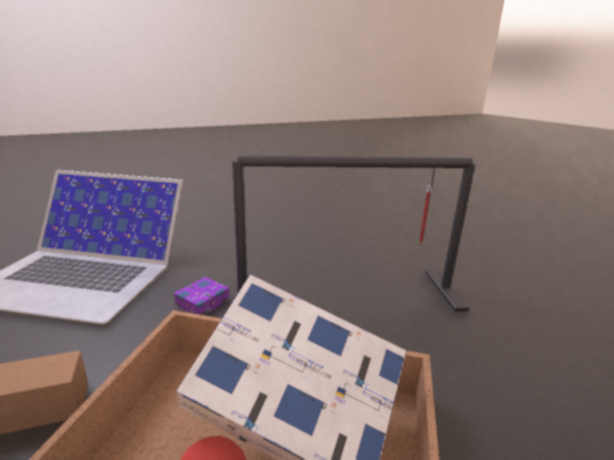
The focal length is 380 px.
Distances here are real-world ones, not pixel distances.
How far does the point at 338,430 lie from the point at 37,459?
0.992ft

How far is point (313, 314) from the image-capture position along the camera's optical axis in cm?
48.5

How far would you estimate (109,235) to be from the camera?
0.921m

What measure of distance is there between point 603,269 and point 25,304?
130.5 centimetres

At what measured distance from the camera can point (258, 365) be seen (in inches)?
16.97

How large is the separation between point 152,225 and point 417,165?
61.7 cm

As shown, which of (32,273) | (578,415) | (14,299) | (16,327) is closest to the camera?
(578,415)

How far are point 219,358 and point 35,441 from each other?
27.8 centimetres

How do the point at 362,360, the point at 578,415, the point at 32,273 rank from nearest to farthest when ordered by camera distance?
1. the point at 362,360
2. the point at 578,415
3. the point at 32,273

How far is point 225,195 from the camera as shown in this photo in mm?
1418

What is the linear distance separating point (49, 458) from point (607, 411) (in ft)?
2.357

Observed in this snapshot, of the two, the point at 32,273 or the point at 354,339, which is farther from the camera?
the point at 32,273

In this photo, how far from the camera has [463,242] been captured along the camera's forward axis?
43.07 inches

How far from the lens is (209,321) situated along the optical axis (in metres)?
0.602

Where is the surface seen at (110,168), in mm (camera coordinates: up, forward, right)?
(279, 1734, -884)

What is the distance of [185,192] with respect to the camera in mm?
1445

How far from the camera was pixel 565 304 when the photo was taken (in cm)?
81.5

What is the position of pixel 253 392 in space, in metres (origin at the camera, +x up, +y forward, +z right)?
(-0.174, 0.412, -0.057)

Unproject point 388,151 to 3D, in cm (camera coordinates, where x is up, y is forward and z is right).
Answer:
(46.6, 229.5, 48.3)

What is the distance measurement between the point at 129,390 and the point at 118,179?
591mm

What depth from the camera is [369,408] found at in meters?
0.428

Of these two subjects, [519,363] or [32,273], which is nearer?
[519,363]
